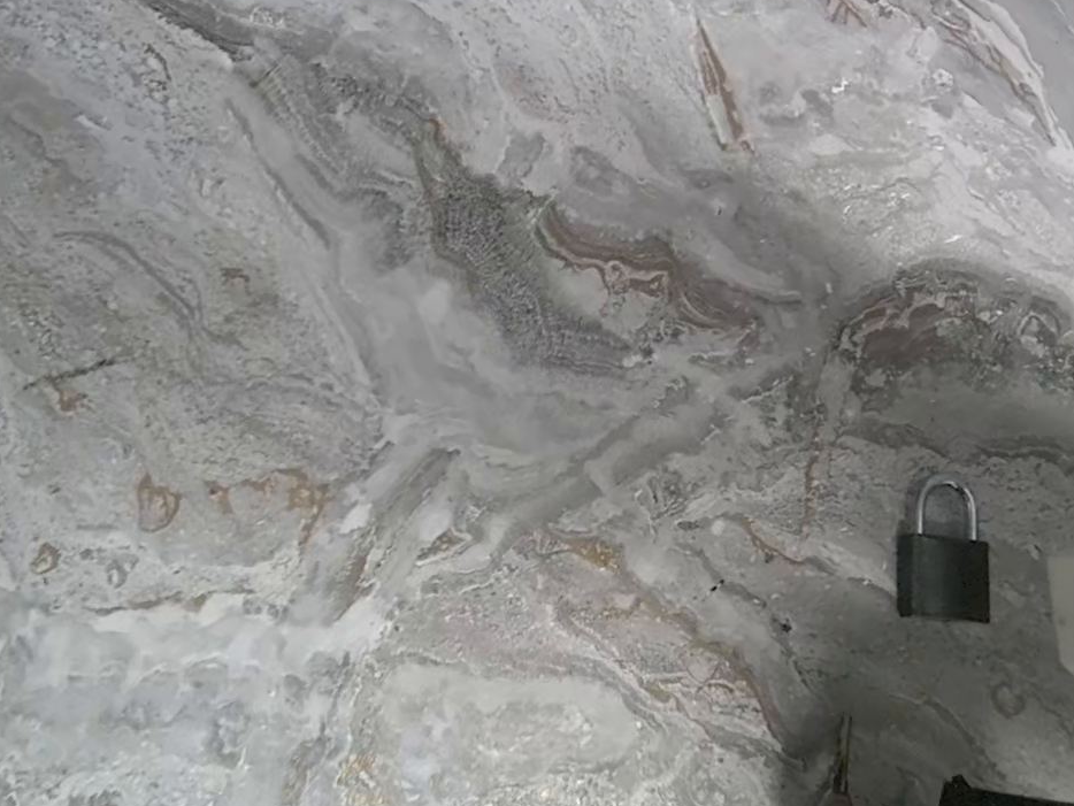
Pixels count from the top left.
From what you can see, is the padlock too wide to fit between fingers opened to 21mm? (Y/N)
Y
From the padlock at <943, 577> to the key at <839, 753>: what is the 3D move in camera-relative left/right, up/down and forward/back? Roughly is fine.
left 39mm, then down 56mm, then back 7mm
